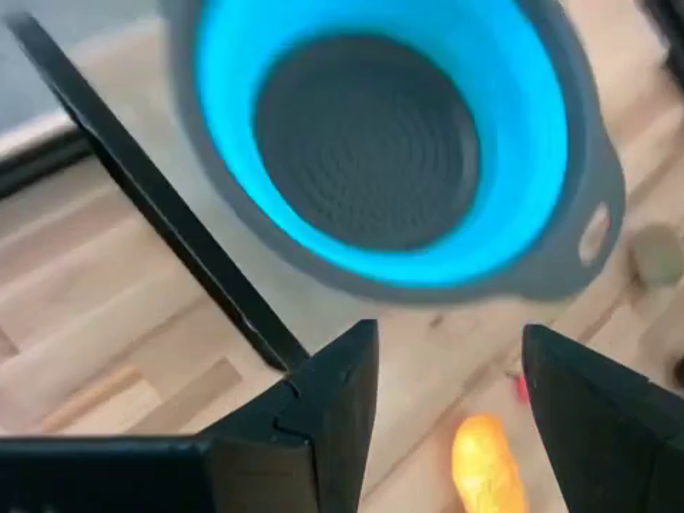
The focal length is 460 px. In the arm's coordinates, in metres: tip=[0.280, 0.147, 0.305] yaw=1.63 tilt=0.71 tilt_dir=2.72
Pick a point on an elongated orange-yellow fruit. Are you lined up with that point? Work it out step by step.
Elongated orange-yellow fruit: pixel (483, 463)
Going straight down, the gripper lands at: (291, 373)
Gap right in the picture ≈ 0.154 m
Gap up in the picture ≈ -0.072 m
Picture right, in the arm's axes = (cos(yaw), sin(yaw)) = (cos(1.63), sin(1.63)) = (-0.059, 0.998)
Picture up, in the arm's axes = (-sin(yaw), cos(yaw)) = (-0.998, -0.059)
Move = gap right × picture right + gap up × picture up = 0.154 × (-0.059, 0.998) + (-0.072) × (-0.998, -0.059) = (0.063, 0.158) m
Goal = tip + move = (0.280, 0.147) + (0.063, 0.158) = (0.343, 0.305) m
Distance to move = √(0.063² + 0.158²) = 0.170 m
Lined up (within 0.02 m)? 0.170 ≥ 0.02, so no
